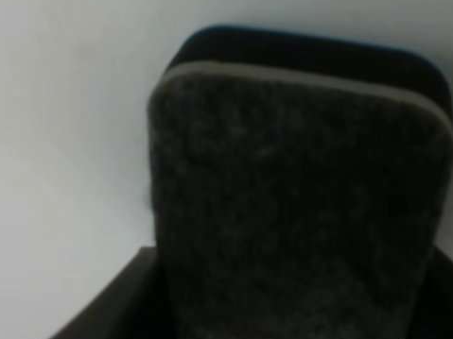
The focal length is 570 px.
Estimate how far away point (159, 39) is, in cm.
10.3
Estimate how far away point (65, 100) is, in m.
0.114
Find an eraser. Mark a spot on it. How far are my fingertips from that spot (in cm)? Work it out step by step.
Where the fingertips would meet: at (289, 276), depth: about 12.0 cm
Eraser: at (299, 211), depth: about 9.4 cm
Ahead = object depth - fingertip depth = 9.4 - 12.0 = -2.6 cm
Right of the fingertips: about 0.1 cm
Down from the fingertips: about -1.7 cm
Total distance = sqrt(ahead^2 + right^2 + down^2) = sqrt((-2.6)^2 + 0.1^2 + (-1.7)^2) = 3.1 cm
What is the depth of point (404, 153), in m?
0.086
